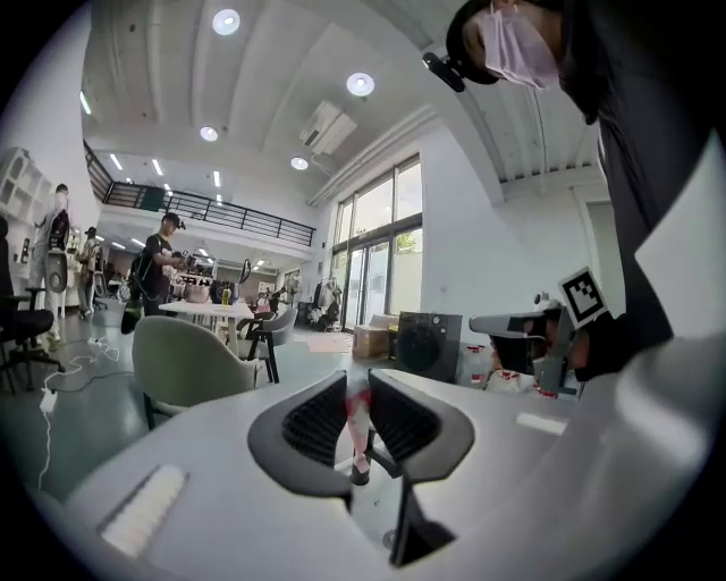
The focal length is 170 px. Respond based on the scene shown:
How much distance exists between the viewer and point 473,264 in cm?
205.9

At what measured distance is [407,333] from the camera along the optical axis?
1.856m

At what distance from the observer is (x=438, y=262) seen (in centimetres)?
245.4

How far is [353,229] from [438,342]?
12.729 feet

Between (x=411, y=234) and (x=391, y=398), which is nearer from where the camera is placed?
(x=391, y=398)

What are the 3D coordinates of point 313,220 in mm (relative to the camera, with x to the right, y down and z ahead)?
(-1640, -2353, 5570)

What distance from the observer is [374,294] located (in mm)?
3827

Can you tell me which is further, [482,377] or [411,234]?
[411,234]

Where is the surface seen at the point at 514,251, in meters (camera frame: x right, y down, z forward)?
(1.881, -0.460, 1.666)

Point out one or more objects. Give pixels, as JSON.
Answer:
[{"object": "black faucet", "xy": [366, 454]}]

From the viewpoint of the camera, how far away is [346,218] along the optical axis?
5.011 metres

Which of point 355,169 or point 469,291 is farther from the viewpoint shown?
point 355,169

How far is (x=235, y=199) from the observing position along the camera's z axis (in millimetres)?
3851

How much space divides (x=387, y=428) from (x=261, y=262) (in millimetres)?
6316

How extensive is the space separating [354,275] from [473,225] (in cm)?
296.0

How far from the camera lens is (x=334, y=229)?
5.173 metres

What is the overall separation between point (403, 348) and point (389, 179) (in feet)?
12.687

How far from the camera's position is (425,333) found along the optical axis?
1690 millimetres
